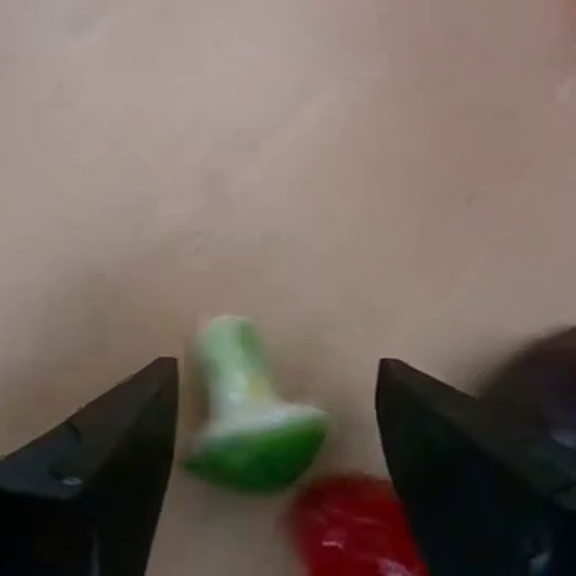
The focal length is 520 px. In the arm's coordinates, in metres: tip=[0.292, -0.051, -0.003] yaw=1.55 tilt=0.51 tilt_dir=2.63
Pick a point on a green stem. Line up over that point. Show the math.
Green stem: at (242, 399)
Where the gripper would land: (261, 383)
Error right in the picture ≈ -0.007 m
Error up in the picture ≈ -0.002 m
Picture right, in the arm's axes = (cos(yaw), sin(yaw)) = (cos(1.55), sin(1.55)) = (0.021, 1.000)
Picture up, in the arm's axes = (-sin(yaw), cos(yaw)) = (-1.000, 0.021)
Move = error right × picture right + error up × picture up = -0.007 × (0.021, 1.000) + (-0.002) × (-1.000, 0.021) = (0.002, -0.007) m
New position = tip + move = (0.292, -0.051) + (0.002, -0.007) = (0.294, -0.058) m
Length of the move = √(0.002² + (-0.007)²) = 0.007 m
Lined up to begin with (within 0.02 m)? 0.007 < 0.02, so yes
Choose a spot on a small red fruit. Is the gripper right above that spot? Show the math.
Small red fruit: at (354, 528)
Where the gripper would land: (261, 383)
Error right in the picture ≈ 0.016 m
Error up in the picture ≈ -0.028 m
Picture right, in the arm's axes = (cos(yaw), sin(yaw)) = (cos(1.55), sin(1.55)) = (0.021, 1.000)
Picture up, in the arm's axes = (-sin(yaw), cos(yaw)) = (-1.000, 0.021)
Move = error right × picture right + error up × picture up = 0.016 × (0.021, 1.000) + (-0.028) × (-1.000, 0.021) = (0.028, 0.015) m
New position = tip + move = (0.292, -0.051) + (0.028, 0.015) = (0.320, -0.036) m
Length of the move = √(0.028² + 0.015²) = 0.032 m
Lined up (within 0.02 m)? 0.032 ≥ 0.02, so no
